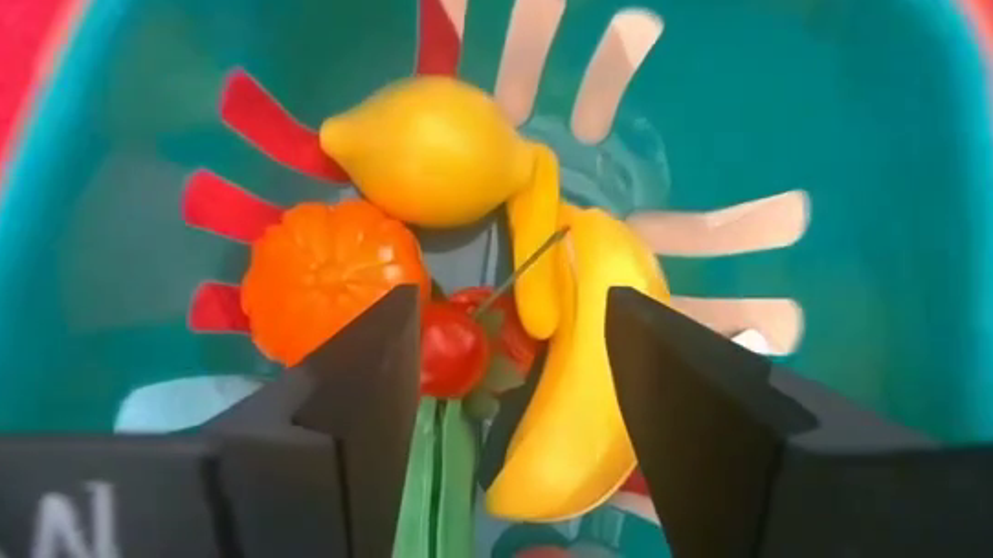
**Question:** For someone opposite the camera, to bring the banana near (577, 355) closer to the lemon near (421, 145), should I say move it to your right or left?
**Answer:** Right.

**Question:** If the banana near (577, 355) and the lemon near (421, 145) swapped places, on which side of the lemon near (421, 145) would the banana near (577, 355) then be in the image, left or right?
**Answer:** Left.

